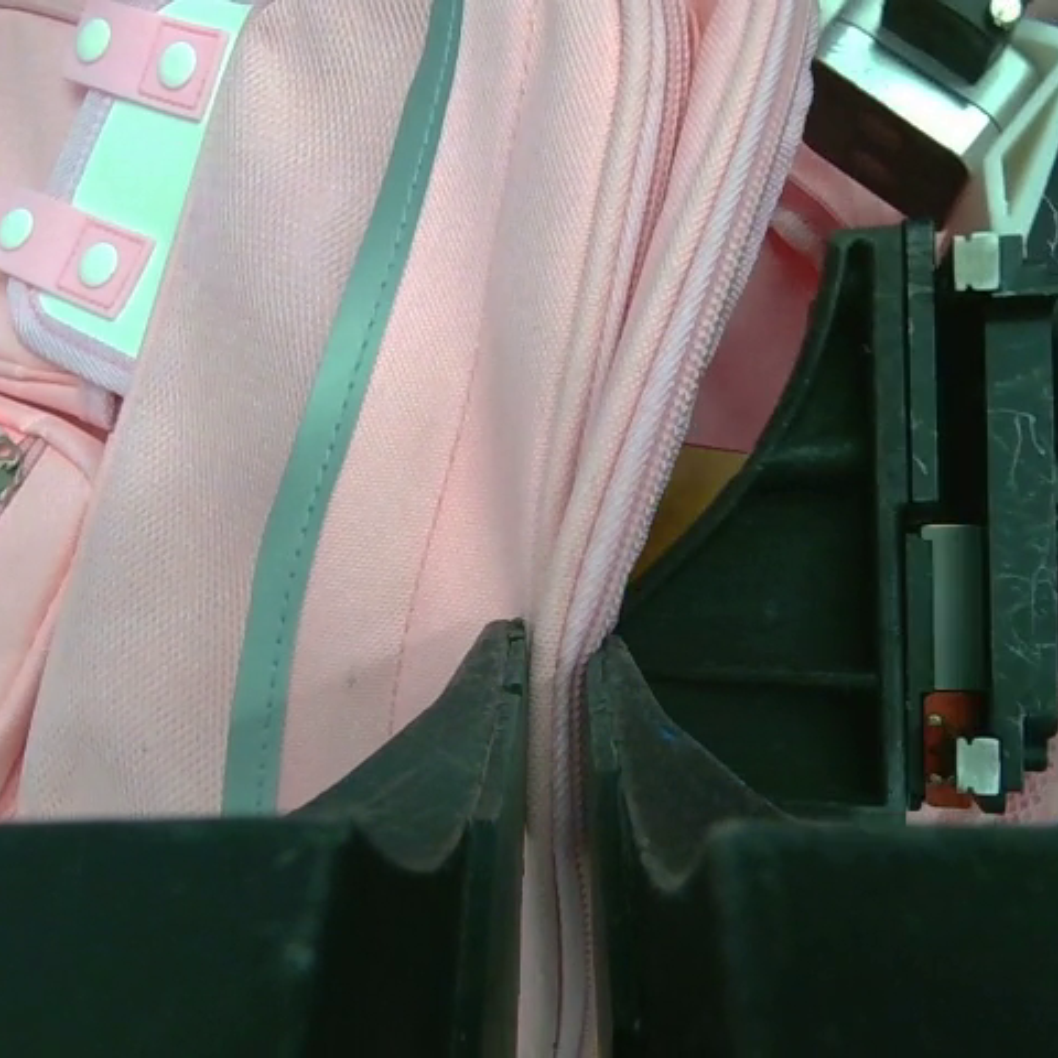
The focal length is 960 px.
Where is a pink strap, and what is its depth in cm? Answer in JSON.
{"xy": [54, 247], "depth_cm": 27.7}
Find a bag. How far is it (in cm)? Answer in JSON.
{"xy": [181, 397], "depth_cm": 17.0}
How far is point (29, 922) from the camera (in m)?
0.031
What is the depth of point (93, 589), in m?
0.168
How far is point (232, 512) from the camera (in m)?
0.168
